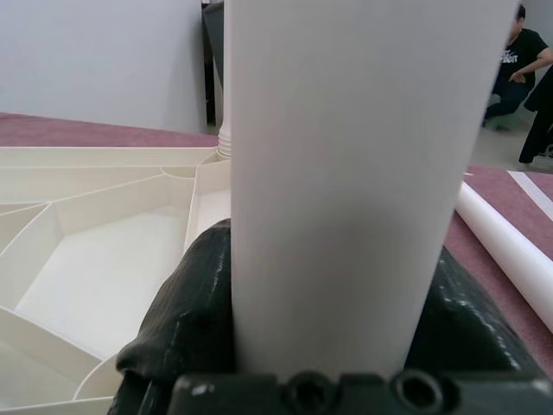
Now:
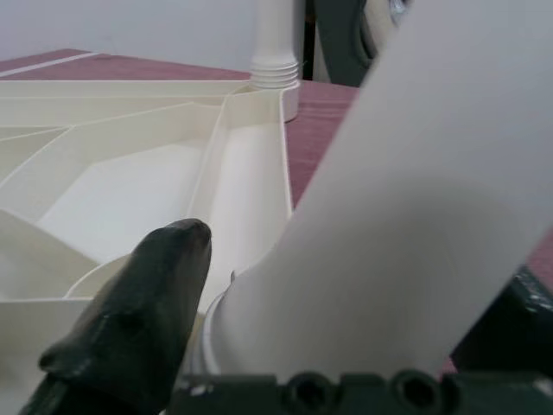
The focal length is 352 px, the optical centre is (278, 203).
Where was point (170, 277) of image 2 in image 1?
on the gripper
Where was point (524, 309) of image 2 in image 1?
on the gripper
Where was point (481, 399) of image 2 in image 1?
on the gripper
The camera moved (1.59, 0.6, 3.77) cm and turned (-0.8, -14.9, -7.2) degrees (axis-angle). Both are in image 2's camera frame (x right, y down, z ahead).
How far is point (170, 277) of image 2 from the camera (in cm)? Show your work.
Match in image 1: it moves with the camera, so can't triangulate
Estimated depth ≈ 6.8 cm
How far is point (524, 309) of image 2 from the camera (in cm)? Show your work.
Match in image 1: it moves with the camera, so can't triangulate
Estimated depth ≈ 6.5 cm
